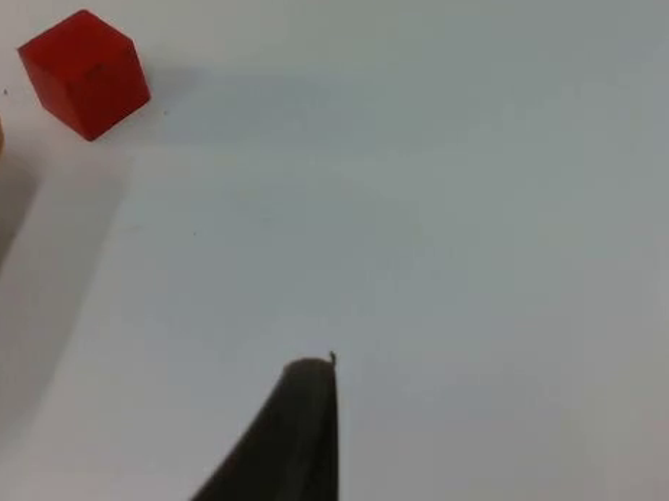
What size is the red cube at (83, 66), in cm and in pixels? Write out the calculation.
Real size ~ 6.6 cm
Edges: (57, 25), (118, 121)
Size in the image = sqrt((118 - 57)**2 + (121 - 25)**2) = 114 px
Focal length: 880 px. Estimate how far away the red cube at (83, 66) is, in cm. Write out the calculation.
Distance = focal length * real size / size in the image = 880 * 6.6 / 114 = 50.9 cm
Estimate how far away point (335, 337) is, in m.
0.442
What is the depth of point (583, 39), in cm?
58.1
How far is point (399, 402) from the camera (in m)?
0.418
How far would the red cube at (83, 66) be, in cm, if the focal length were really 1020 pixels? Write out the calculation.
Distance = focal length * real size / size in the image = 1020 * 6.6 / 114 = 59.1 cm
